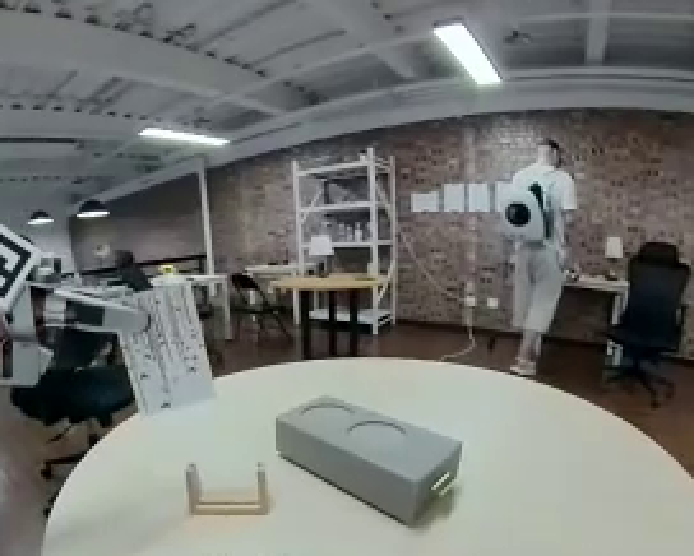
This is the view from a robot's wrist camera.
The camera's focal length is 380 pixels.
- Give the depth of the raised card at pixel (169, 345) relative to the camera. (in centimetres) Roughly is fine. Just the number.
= 36
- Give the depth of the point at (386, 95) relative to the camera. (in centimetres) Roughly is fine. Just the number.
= 423
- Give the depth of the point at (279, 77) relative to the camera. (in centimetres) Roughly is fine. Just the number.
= 376
